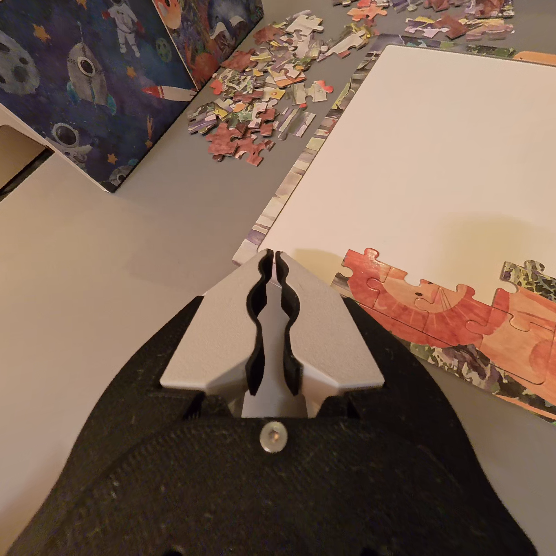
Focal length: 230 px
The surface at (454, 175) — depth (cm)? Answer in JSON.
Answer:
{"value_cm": 18.2}
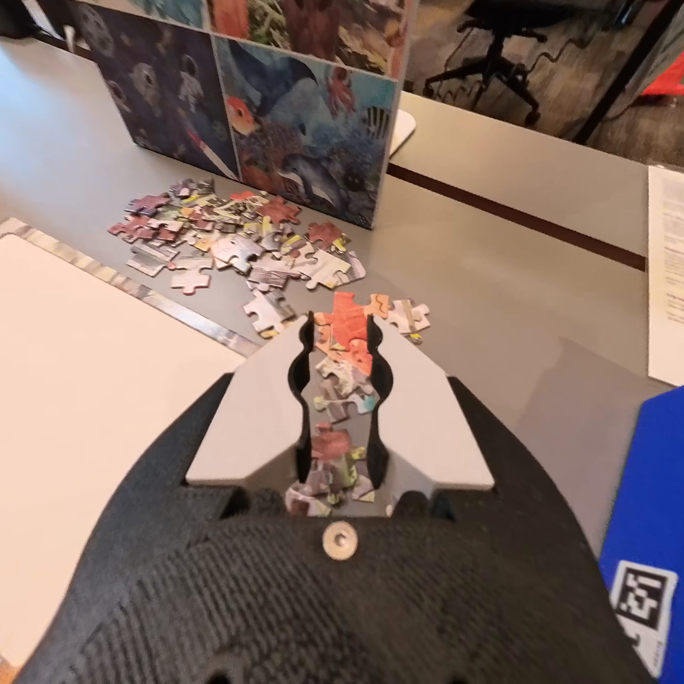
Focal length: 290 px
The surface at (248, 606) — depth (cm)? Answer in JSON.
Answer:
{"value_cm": 4.3}
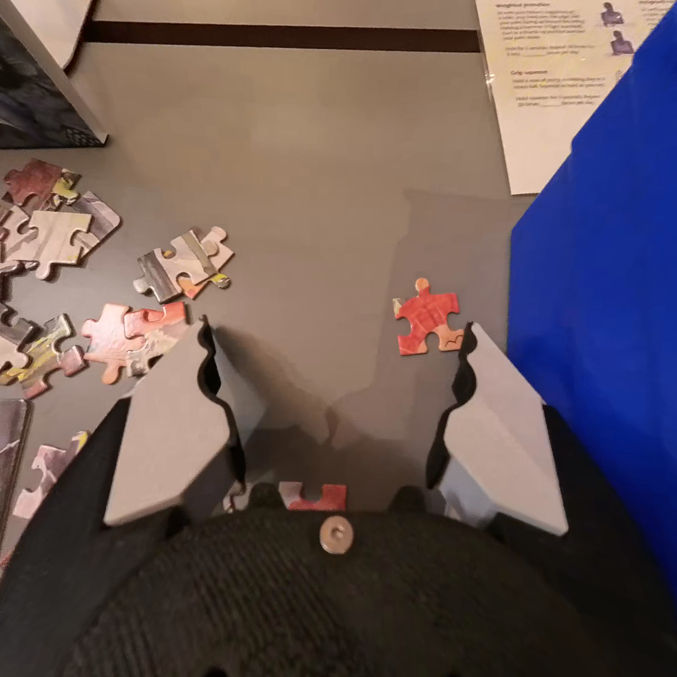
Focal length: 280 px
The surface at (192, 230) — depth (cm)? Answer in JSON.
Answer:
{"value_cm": 16.3}
